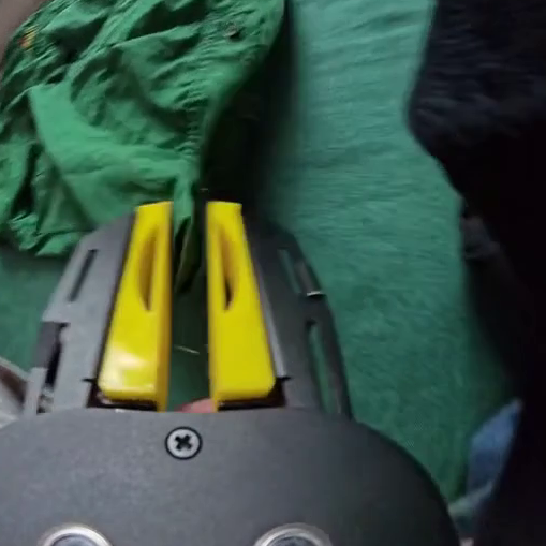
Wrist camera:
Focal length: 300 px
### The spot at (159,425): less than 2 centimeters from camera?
No

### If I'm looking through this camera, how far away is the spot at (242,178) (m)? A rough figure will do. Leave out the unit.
0.20

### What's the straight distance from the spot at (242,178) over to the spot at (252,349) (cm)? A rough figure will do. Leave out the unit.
15

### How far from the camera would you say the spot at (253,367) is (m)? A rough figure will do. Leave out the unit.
0.07

